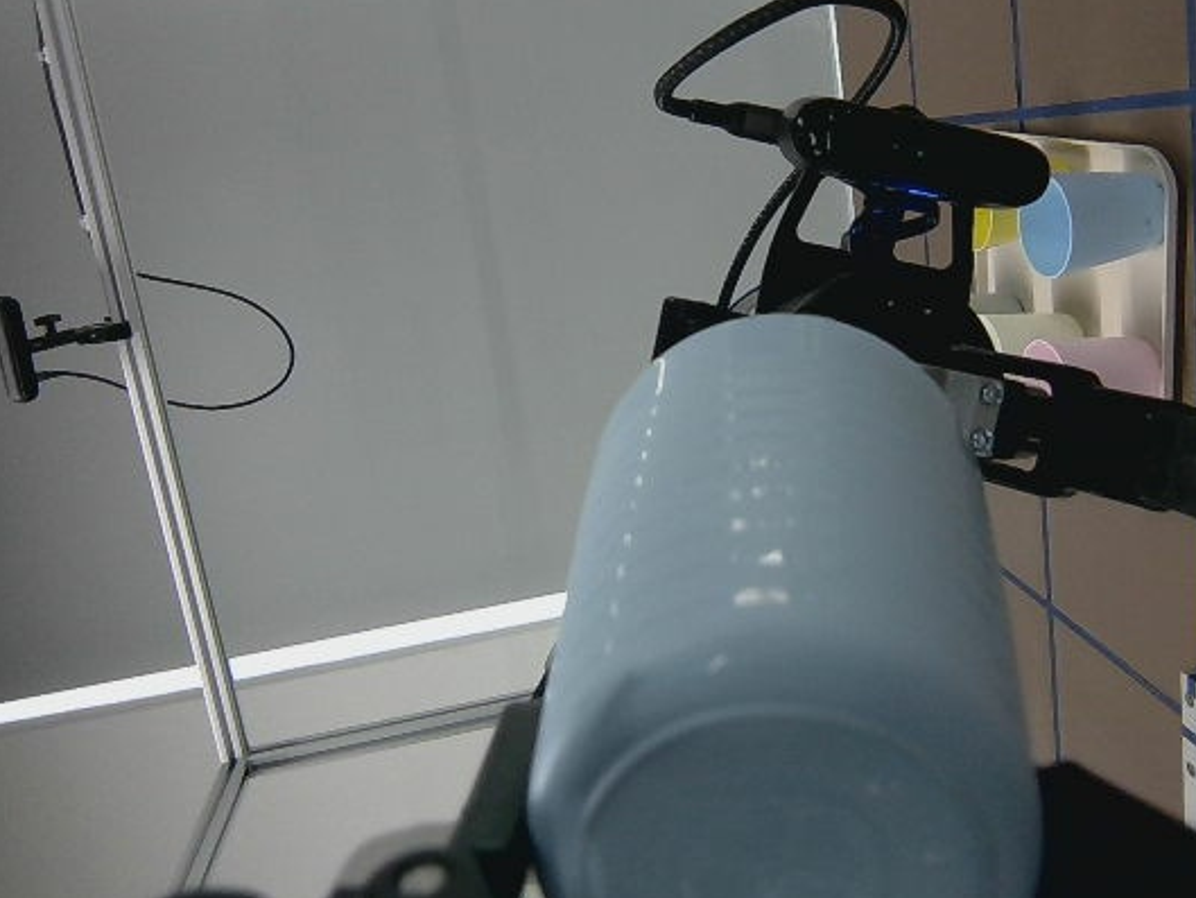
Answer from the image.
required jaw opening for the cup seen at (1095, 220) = 65 mm
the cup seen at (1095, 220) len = 103 mm
